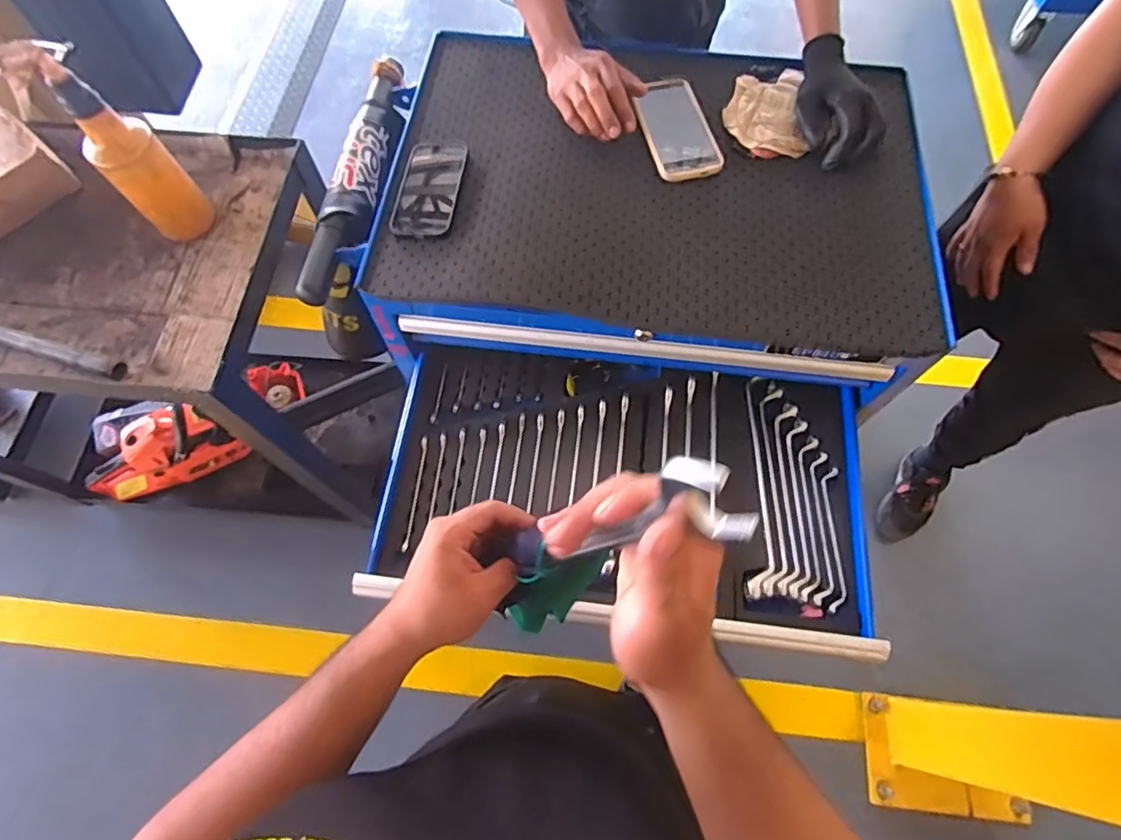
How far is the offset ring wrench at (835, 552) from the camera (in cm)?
72.4
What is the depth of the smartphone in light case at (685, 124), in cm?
76.8
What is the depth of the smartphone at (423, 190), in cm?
72.9
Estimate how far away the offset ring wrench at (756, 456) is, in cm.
74.5
